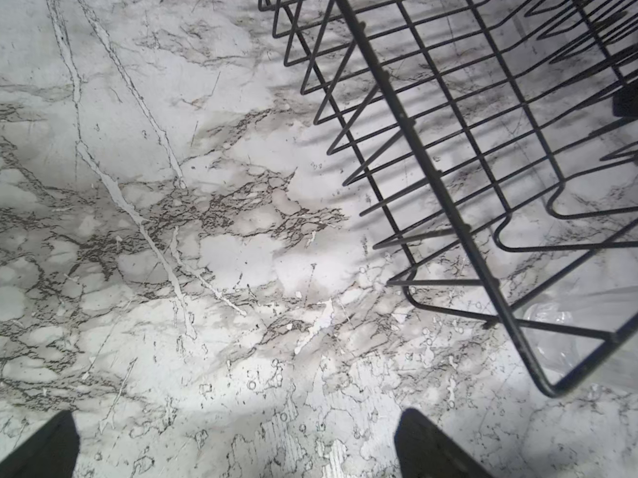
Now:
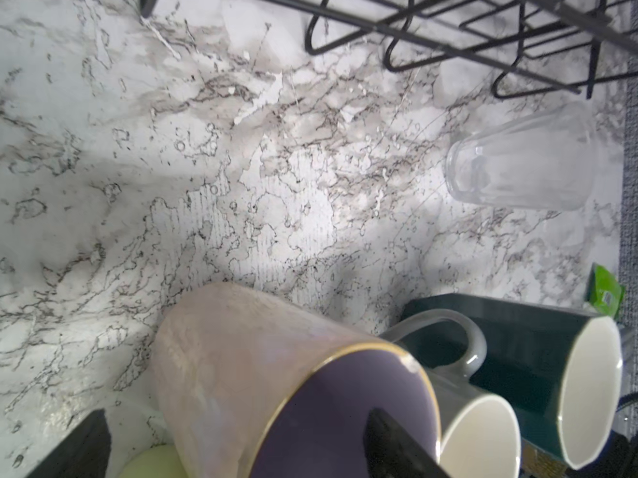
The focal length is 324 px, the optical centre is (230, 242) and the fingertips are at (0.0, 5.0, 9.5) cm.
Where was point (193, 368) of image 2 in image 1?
out of view
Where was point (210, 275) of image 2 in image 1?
out of view
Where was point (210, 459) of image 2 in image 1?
out of view
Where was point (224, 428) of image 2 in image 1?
out of view
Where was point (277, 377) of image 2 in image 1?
out of view
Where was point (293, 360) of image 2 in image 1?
out of view
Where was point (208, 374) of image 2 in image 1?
out of view
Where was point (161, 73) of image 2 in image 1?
[232, 330]
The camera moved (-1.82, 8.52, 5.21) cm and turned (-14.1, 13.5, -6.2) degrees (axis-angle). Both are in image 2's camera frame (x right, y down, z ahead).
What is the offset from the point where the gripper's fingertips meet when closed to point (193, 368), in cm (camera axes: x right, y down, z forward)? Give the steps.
In image 1: out of view, so can't triangulate
Depth ≈ 12.8 cm
Right of the camera ≈ -1.5 cm
Down from the camera ≈ 4.7 cm
Offset = (right, down, depth) - fingertips = (-1.5, 4.7, 12.8) - (0.0, 5.0, 9.5) = (-1.5, -0.3, 3.3) cm
Would the fingertips close on that exact spot? no
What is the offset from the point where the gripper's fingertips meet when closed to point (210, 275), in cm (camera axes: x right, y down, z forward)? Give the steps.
In image 1: out of view, so can't triangulate
Depth ≈ 19.8 cm
Right of the camera ≈ -1.2 cm
Down from the camera ≈ 1.8 cm
Offset = (right, down, depth) - fingertips = (-1.2, 1.8, 19.8) - (0.0, 5.0, 9.5) = (-1.2, -3.2, 10.3) cm
Would the fingertips close on that exact spot? no
